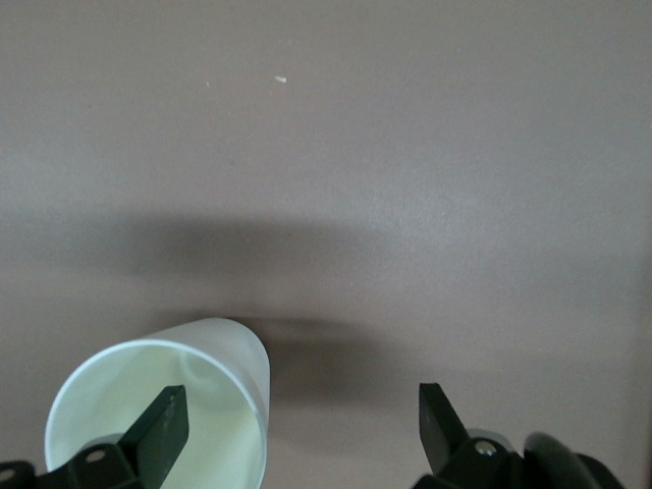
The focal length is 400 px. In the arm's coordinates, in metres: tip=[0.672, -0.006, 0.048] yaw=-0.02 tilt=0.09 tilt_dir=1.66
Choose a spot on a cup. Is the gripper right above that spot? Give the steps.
Cup: at (216, 357)
Where the gripper would land: (308, 353)
Offset right in the picture ≈ -0.028 m
Offset up in the picture ≈ 0.021 m
Picture right, in the arm's axes = (cos(yaw), sin(yaw)) = (cos(-0.02), sin(-0.02)) = (1.000, -0.020)
Picture up, in the arm's axes = (-sin(yaw), cos(yaw)) = (0.020, 1.000)
Move = offset right × picture right + offset up × picture up = -0.028 × (1.000, -0.020) + 0.021 × (0.020, 1.000) = (-0.028, 0.022) m
Goal = tip + move = (0.672, -0.006) + (-0.028, 0.022) = (0.644, 0.016) m
Distance to move = √((-0.028)² + 0.022²) = 0.036 m
Lined up (within 0.02 m)? 0.036 ≥ 0.02, so no
